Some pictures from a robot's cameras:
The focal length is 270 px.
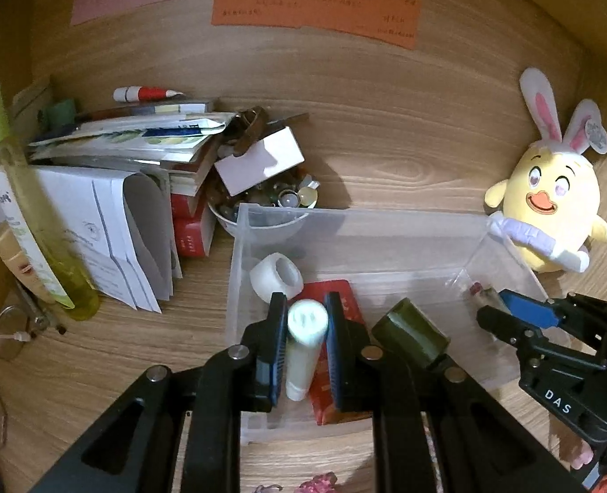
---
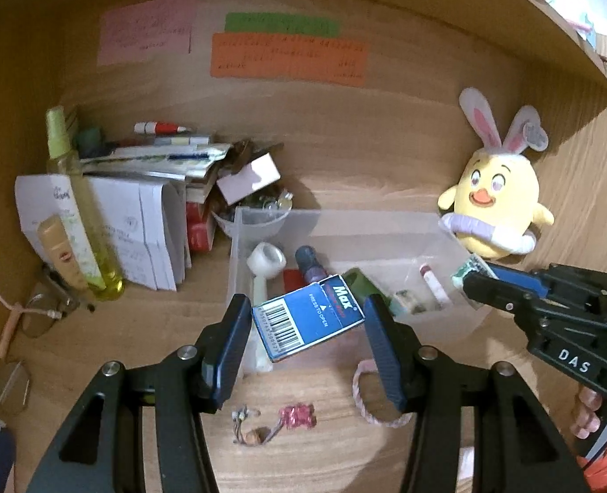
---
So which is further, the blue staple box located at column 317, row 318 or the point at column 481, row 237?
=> Farther: the point at column 481, row 237
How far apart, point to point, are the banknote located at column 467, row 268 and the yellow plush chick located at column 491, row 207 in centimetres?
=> My estimate is 23.6cm.
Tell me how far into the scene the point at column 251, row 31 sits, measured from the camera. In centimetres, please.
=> It's roughly 25.9cm from the lens.
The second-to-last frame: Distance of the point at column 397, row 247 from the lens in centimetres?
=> Around 24.8cm.
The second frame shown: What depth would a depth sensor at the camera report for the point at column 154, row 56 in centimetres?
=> Somewhere near 25.2cm.
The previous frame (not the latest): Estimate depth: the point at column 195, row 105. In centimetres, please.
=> 20.2cm, roughly.
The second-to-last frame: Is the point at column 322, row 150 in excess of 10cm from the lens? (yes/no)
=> yes
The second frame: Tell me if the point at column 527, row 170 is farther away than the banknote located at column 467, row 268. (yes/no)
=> yes
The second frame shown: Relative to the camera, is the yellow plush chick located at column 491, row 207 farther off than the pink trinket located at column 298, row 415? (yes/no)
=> yes
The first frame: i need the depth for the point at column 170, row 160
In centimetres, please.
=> The camera is 14.5cm from the point at column 170, row 160.
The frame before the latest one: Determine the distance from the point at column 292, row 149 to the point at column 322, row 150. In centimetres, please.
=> About 8.5cm.
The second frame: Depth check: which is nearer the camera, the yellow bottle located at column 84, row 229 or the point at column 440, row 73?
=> The closer one is the yellow bottle located at column 84, row 229.
